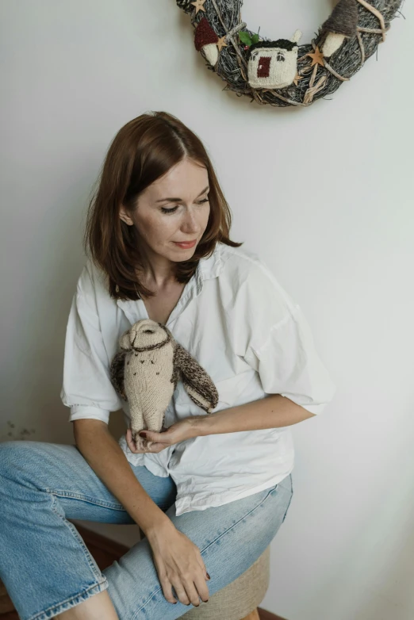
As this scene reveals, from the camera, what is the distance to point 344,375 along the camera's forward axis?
1189mm

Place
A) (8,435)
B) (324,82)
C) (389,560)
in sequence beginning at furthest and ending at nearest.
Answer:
1. (8,435)
2. (389,560)
3. (324,82)

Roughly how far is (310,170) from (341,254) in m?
0.18

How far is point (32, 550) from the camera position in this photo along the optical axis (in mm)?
979

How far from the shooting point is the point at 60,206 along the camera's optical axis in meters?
1.51

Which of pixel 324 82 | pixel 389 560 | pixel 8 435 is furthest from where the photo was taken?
pixel 8 435

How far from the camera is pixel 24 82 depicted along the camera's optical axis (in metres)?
1.47

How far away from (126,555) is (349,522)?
519 millimetres

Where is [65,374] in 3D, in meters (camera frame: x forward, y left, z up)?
(1.21, 0.31, -0.14)

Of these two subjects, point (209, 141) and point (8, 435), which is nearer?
point (209, 141)

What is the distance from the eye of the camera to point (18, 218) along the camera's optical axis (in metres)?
1.60

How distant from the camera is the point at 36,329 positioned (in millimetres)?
1654

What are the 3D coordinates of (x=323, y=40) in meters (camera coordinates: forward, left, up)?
(0.97, -0.20, 0.47)

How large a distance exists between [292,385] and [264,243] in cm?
33

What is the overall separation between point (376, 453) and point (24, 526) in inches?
28.3

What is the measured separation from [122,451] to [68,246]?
2.07ft

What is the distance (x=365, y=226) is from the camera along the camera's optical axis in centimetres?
110

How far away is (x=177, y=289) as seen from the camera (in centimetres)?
117

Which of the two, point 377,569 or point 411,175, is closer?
point 411,175

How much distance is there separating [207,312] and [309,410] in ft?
0.92

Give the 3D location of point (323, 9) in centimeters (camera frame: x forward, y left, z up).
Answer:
(102, -21, 55)

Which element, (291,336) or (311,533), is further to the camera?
(311,533)

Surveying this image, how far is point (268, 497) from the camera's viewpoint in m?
1.10
